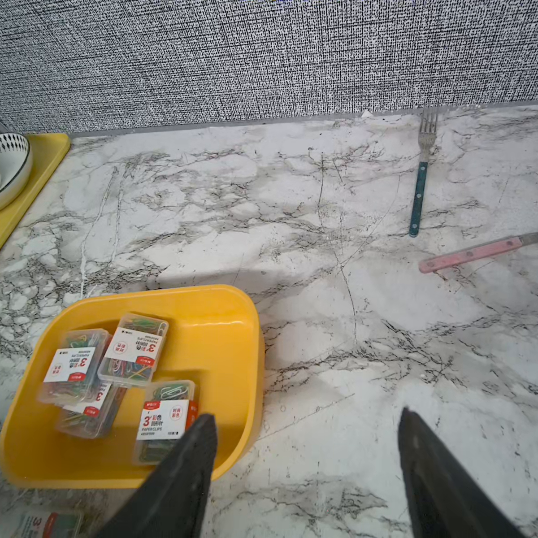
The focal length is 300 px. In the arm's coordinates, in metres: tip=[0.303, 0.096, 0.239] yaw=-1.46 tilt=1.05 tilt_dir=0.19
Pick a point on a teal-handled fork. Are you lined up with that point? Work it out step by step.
Teal-handled fork: at (418, 195)
Where the gripper would land if lowered vertically: (345, 460)
Gap right in the picture ≈ 0.118 m
Gap up in the picture ≈ 0.286 m
Picture right, in the arm's axes = (cos(yaw), sin(yaw)) = (cos(-1.46), sin(-1.46)) = (0.111, -0.994)
Picture up, in the arm's axes = (-sin(yaw), cos(yaw)) = (0.994, 0.111)
Move = gap right · picture right + gap up · picture up = 0.118 · (0.111, -0.994) + 0.286 · (0.994, 0.111) = (0.297, -0.086) m
Goal = tip + move = (0.303, 0.096) + (0.297, -0.086) = (0.600, 0.010) m
Distance to move = √(0.297² + (-0.086)²) = 0.309 m
Lined up (within 0.02 m)? 0.309 ≥ 0.02, so no
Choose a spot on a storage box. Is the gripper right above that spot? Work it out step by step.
Storage box: at (214, 335)
Where the gripper would land if lowered vertically: (345, 460)
Gap right in the picture ≈ -0.149 m
Gap up in the picture ≈ 0.119 m
Picture right, in the arm's axes = (cos(yaw), sin(yaw)) = (cos(-1.46), sin(-1.46)) = (0.111, -0.994)
Picture up, in the arm's axes = (-sin(yaw), cos(yaw)) = (0.994, 0.111)
Move = gap right · picture right + gap up · picture up = -0.149 · (0.111, -0.994) + 0.119 · (0.994, 0.111) = (0.102, 0.161) m
Goal = tip + move = (0.303, 0.096) + (0.102, 0.161) = (0.405, 0.257) m
Distance to move = √(0.102² + 0.161²) = 0.191 m
Lined up (within 0.02 m)? 0.191 ≥ 0.02, so no
